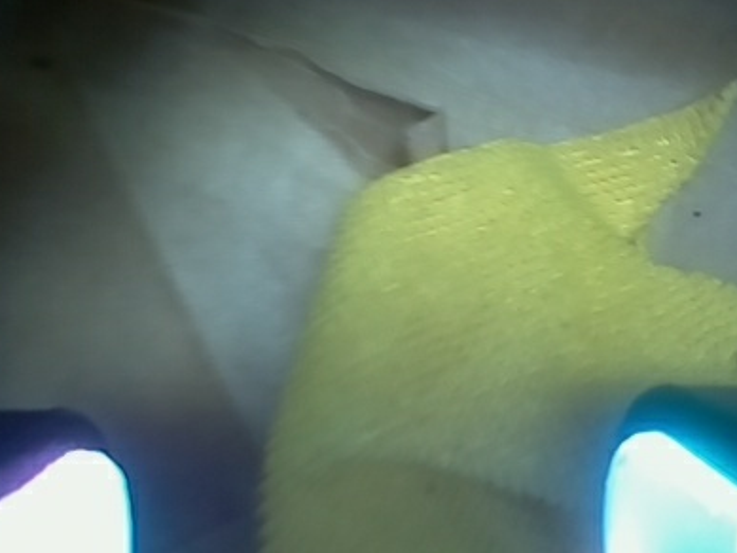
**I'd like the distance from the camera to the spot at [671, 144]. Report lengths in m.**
approx. 0.101 m

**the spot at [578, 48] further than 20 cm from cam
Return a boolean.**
false

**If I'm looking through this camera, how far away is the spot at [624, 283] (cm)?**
approx. 9.5 cm

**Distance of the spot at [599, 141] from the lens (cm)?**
approx. 10.3 cm

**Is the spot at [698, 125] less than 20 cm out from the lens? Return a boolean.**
true

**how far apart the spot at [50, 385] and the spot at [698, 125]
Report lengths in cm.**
approx. 11.9 cm

